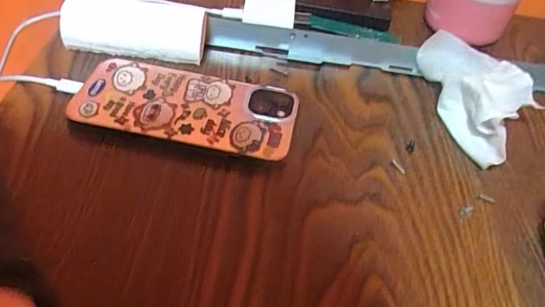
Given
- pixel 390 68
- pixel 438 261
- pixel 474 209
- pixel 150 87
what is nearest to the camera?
pixel 438 261

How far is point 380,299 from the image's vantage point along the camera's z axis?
9.05 inches

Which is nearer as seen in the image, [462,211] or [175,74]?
[462,211]

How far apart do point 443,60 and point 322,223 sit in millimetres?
178

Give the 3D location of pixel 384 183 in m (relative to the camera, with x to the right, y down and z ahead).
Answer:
(0.069, 0.018, 0.286)

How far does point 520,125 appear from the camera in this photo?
333mm

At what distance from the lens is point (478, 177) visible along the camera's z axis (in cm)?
30.0

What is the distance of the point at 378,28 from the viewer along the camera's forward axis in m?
0.397

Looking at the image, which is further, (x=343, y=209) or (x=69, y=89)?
(x=69, y=89)

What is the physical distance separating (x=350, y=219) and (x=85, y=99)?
0.608ft

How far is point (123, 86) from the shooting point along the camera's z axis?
308 mm

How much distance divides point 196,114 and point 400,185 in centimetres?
13.7

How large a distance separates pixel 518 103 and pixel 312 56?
14.9 cm

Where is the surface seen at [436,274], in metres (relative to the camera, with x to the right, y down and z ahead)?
(0.087, 0.064, 0.248)

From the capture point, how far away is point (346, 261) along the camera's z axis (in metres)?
0.243

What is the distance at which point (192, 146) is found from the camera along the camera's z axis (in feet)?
0.922

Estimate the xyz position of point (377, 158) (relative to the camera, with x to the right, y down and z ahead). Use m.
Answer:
(0.068, 0.003, 0.299)

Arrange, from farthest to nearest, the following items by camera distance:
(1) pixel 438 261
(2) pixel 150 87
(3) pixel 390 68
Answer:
(3) pixel 390 68
(2) pixel 150 87
(1) pixel 438 261

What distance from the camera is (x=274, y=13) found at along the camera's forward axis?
0.362 meters

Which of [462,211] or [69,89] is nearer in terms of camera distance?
[462,211]

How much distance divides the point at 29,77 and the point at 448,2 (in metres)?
0.330

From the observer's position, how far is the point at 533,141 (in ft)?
1.071

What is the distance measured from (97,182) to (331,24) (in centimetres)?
23.2
